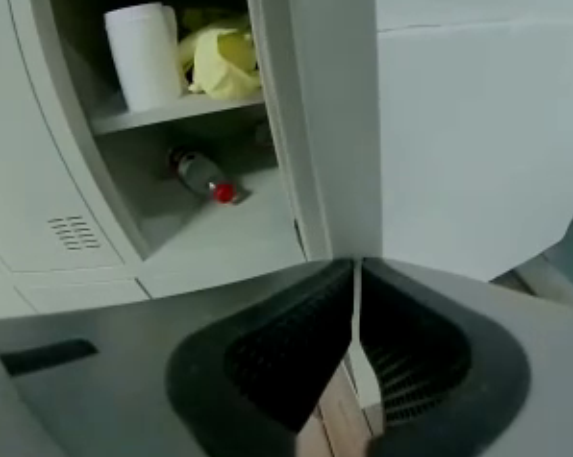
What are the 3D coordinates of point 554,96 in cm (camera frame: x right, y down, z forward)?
(34.5, -14.7, 24.5)

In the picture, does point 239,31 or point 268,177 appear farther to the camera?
point 268,177

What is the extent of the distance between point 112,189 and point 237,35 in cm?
27.1

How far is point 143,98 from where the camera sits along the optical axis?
1.151 feet

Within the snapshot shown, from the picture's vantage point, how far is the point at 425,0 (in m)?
0.187

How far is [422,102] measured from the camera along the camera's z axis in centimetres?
24.3

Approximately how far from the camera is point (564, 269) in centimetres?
46.2

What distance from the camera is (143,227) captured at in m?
0.517

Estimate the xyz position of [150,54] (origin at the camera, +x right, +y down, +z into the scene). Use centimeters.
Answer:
(-18.3, -20.1, 31.9)

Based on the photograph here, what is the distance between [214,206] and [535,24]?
1.842 feet

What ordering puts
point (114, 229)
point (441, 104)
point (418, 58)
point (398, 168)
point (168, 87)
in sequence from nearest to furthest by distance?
point (418, 58) → point (441, 104) → point (398, 168) → point (168, 87) → point (114, 229)

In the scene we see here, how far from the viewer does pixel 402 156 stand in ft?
0.925

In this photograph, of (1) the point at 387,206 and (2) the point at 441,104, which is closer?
(2) the point at 441,104

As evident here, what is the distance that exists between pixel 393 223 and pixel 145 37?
0.385 metres

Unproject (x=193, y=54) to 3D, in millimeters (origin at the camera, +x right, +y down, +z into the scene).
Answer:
(-136, -218, 342)

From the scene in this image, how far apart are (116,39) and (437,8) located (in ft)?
1.233

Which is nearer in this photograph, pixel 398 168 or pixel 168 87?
pixel 398 168

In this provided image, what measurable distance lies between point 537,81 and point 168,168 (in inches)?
27.35

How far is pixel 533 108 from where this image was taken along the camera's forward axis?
0.256m

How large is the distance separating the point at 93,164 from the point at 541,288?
2.820 feet

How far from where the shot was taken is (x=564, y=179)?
1.161 feet

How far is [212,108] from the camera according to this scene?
362mm

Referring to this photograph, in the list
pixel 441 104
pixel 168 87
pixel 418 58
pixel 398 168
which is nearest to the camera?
pixel 418 58
